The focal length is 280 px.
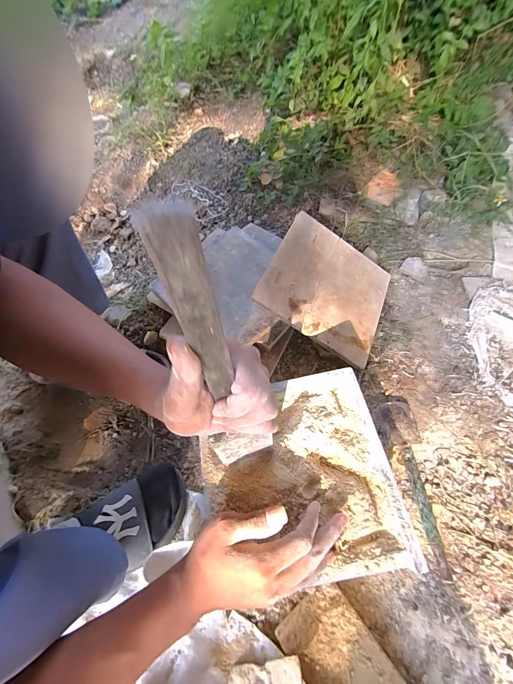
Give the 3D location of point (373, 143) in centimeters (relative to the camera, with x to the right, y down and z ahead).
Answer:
(31.0, -52.6, 74.5)

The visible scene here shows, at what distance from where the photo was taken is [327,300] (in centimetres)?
54.6

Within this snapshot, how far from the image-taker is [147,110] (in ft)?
3.045

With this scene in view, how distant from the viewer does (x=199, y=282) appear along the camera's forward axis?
0.122 meters

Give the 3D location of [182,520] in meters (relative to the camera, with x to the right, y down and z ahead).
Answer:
(-0.117, 0.282, 0.444)

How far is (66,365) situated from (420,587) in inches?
20.67

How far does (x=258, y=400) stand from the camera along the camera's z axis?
0.191 metres

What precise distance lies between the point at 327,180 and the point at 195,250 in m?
0.789

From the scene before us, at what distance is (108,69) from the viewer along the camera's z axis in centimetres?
118.8

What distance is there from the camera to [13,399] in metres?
0.533

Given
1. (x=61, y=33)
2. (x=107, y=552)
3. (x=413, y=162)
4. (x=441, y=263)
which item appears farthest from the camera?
(x=61, y=33)

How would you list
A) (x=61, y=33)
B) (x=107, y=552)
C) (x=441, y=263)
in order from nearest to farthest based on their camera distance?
1. (x=107, y=552)
2. (x=441, y=263)
3. (x=61, y=33)

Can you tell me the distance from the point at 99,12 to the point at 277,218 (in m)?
1.608

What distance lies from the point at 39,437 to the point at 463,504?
2.357 feet

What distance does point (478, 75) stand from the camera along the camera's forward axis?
731 millimetres

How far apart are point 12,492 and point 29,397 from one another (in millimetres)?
162

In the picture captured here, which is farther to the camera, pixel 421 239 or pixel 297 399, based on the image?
pixel 421 239

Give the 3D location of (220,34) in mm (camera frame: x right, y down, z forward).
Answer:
(-125, -1058, 968)

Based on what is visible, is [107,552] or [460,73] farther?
[460,73]

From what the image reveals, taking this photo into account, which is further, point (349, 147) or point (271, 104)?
point (271, 104)

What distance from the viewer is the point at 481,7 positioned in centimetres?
73.6

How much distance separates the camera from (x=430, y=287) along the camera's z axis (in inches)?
24.43

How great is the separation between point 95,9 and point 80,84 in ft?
1.708
